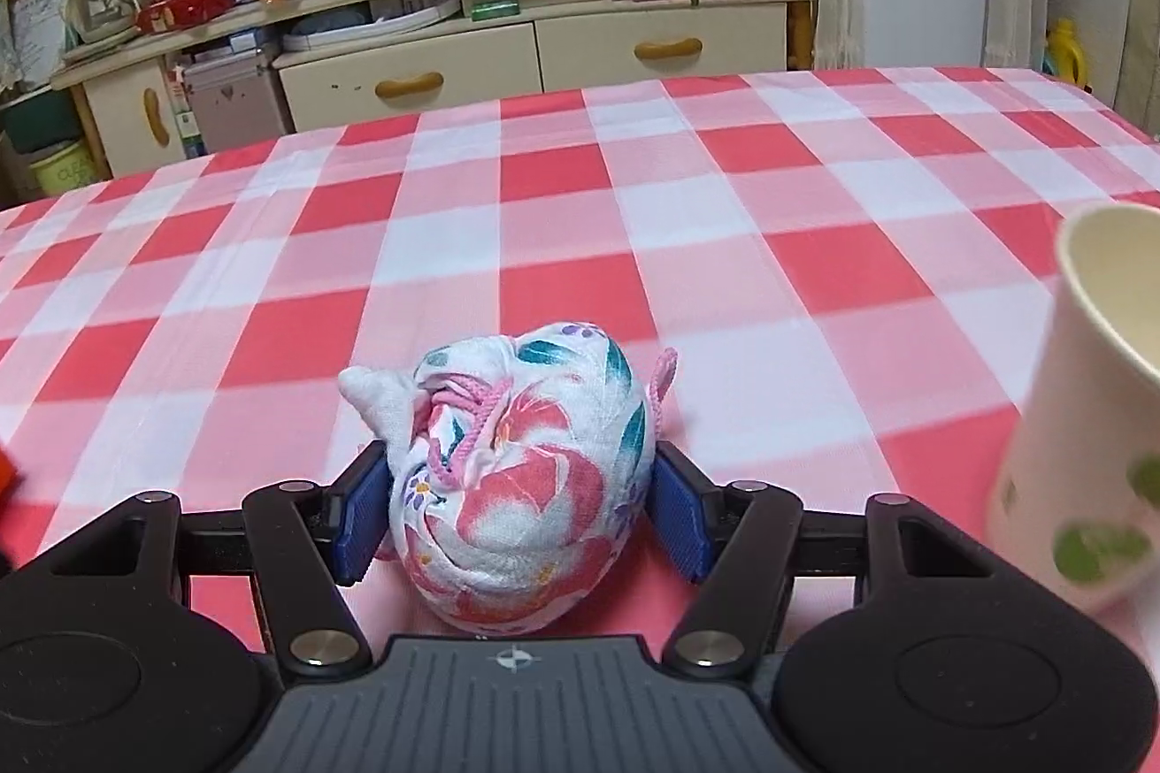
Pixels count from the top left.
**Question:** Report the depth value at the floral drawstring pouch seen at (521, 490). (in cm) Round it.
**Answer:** 10

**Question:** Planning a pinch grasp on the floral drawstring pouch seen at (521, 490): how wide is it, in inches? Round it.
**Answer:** 2

